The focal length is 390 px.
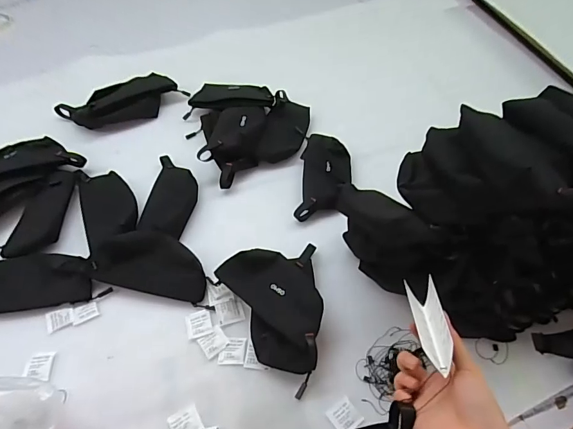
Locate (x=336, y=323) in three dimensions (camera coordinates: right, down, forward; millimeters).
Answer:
(81, 177, 630)

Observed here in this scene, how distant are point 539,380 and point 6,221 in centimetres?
94.7

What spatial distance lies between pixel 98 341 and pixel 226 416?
0.770 feet

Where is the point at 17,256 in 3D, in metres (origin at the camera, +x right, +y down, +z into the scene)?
(-0.462, 0.072, 0.711)

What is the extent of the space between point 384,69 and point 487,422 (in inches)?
30.84

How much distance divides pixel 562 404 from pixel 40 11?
164.0 centimetres

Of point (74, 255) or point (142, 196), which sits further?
point (142, 196)

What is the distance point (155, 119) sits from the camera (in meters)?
0.935

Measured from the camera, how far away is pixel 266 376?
0.590 metres

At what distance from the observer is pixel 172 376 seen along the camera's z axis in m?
0.600

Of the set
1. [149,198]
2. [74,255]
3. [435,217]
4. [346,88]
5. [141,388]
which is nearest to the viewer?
[435,217]

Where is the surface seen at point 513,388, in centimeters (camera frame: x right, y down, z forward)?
(34.2, 26.3, 57.0)

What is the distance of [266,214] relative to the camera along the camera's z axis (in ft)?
2.503

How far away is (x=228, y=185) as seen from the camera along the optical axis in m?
0.794

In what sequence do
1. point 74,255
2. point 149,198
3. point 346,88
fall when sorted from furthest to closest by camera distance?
point 346,88
point 149,198
point 74,255

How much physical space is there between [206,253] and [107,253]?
0.551 ft

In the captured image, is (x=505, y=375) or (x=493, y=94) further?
(x=493, y=94)

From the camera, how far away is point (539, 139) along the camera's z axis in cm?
47.2

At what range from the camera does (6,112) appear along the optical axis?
1.026 metres

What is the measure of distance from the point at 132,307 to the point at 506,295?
22.90 inches

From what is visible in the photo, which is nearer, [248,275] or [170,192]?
[248,275]

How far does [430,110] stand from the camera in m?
0.861

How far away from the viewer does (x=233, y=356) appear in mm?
607
